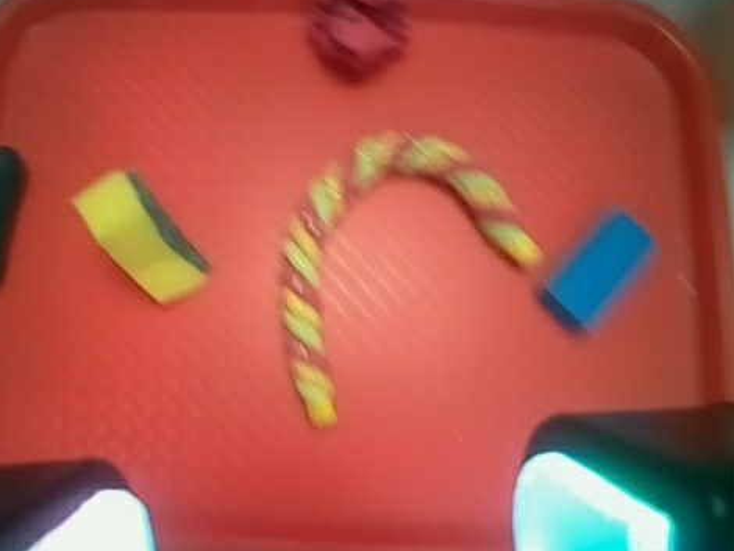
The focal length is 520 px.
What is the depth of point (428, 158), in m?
0.255
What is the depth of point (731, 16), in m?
0.246
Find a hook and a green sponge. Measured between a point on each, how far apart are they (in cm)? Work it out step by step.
Hook: at (303, 258), depth ~ 25.1 cm
Green sponge: at (144, 236), depth ~ 21.4 cm
Difference in the image plane ~ 6.5 cm
Depth difference = 25.1 - 21.4 = 3.7 cm
Total distance = sqrt(difference in the image plane**2 + depth difference**2) = sqrt(6.5**2 + 3.7**2) = 7.5 cm
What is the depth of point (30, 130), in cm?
26.7
